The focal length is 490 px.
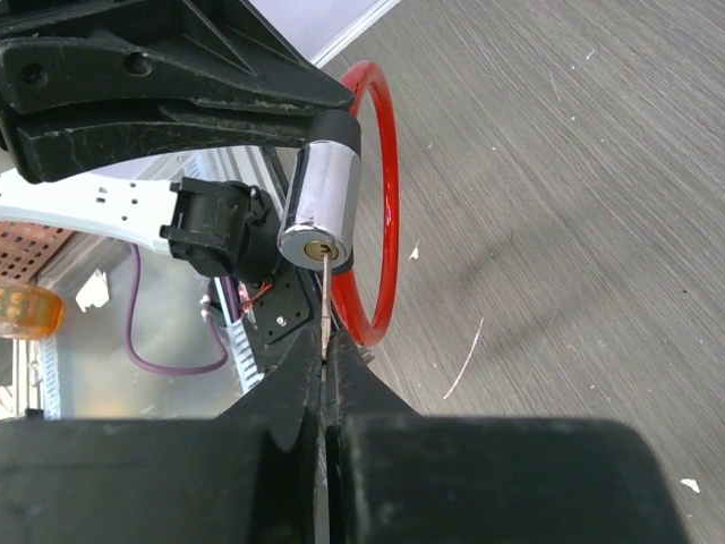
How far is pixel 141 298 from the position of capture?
68.8 cm

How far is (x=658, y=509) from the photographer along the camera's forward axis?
32 millimetres

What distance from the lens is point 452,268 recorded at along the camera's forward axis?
18.43 inches

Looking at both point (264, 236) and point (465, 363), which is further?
point (264, 236)

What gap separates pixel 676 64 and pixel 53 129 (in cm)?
47.3

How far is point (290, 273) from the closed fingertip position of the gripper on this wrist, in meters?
0.406

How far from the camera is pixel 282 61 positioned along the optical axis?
19.7cm

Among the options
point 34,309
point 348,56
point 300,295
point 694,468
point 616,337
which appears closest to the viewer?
point 694,468

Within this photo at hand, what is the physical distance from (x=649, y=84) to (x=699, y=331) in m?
0.216

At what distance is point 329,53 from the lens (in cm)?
66.1

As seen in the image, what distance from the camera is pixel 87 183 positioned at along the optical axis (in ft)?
1.457

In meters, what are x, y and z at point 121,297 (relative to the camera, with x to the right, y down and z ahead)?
(-0.360, 0.038, 0.709)

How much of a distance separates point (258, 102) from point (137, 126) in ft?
0.153

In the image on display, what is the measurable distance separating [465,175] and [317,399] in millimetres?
436

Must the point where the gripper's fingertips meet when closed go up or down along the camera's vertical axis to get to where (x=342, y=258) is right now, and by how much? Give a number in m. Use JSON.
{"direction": "up", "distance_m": 0.024}

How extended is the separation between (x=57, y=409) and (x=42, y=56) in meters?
0.718

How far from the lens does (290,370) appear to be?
0.103 metres

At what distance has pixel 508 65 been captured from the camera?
511 millimetres

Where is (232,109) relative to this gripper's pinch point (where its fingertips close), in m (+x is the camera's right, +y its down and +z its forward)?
(-0.038, -0.083, 0.040)

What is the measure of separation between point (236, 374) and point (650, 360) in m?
0.406

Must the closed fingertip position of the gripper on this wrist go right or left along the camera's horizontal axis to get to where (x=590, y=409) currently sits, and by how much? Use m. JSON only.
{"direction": "right", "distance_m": 0.184}

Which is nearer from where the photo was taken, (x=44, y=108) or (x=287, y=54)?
(x=44, y=108)

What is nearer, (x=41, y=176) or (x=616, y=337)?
(x=41, y=176)

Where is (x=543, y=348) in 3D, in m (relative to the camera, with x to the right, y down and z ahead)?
(0.146, 0.062, 0.406)

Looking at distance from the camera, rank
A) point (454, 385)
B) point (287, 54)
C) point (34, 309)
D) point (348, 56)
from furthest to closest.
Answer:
point (34, 309)
point (348, 56)
point (454, 385)
point (287, 54)

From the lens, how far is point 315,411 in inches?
3.21

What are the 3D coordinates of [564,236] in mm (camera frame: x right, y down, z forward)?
(171, -30, 427)
